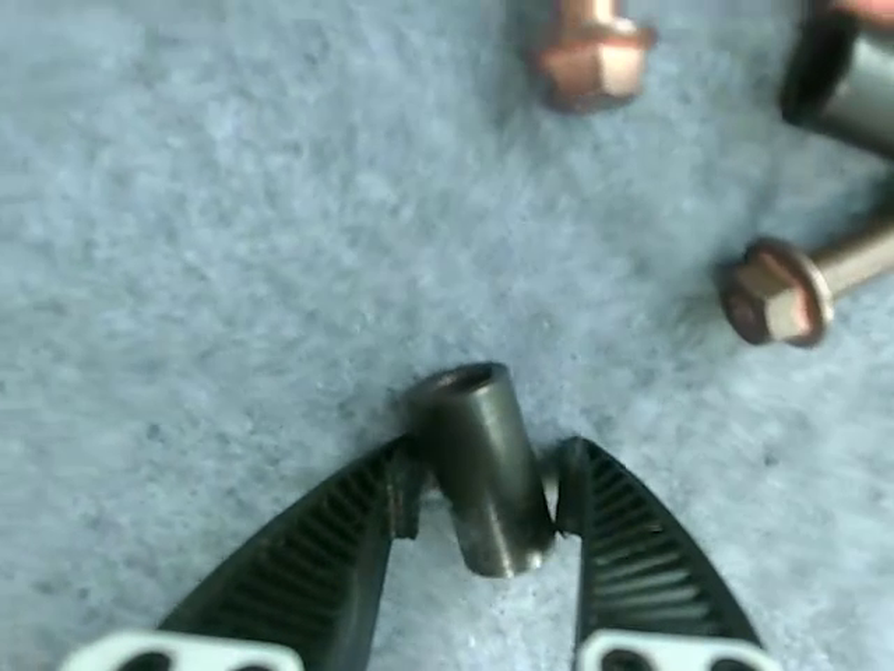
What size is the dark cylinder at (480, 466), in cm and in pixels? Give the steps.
Actual size ≈ 3.6 cm
Edges: (450, 371), (515, 575)
Size in pixels = √((515 − 450)² + (575 − 371)²) = 214 px
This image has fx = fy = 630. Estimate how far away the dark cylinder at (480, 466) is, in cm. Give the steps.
Depth = focal length × actual size ÷ size in pixels = 630 × 3.6 ÷ 214 = 10.6 cm
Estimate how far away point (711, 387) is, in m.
0.121
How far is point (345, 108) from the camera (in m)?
0.104
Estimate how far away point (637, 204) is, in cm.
11.2
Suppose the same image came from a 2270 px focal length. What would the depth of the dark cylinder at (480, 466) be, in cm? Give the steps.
Depth = focal length × actual size ÷ size in pixels = 2270 × 3.6 ÷ 214 = 38.2 cm
